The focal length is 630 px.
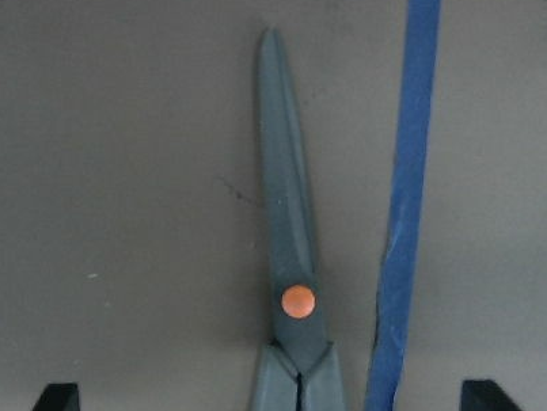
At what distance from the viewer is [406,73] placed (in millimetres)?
191

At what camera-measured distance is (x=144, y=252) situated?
184 millimetres

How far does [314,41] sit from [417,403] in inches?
4.64

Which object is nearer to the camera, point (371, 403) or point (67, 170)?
point (67, 170)

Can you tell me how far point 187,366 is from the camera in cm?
19.1

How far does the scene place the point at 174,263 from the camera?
0.186 metres

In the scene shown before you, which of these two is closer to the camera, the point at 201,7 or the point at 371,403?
the point at 201,7

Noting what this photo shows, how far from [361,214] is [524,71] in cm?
6.6

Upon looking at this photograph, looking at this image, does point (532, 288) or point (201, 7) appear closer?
point (201, 7)

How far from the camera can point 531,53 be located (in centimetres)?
19.8

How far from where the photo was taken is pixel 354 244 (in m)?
0.195

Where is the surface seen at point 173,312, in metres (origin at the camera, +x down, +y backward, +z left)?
(0.033, -0.188, 0.030)

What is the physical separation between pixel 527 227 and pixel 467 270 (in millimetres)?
23

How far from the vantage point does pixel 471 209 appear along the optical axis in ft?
0.655

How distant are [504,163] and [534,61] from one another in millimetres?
32

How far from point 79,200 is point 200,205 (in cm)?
3.5

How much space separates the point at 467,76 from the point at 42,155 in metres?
0.128

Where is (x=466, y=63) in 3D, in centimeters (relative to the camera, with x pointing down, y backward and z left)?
(-4.3, -19.5, -5.7)

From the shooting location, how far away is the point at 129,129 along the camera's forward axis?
0.590ft

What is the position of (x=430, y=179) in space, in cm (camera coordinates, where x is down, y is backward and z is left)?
(-0.8, -19.6, -4.8)

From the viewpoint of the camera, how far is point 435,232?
0.198 metres
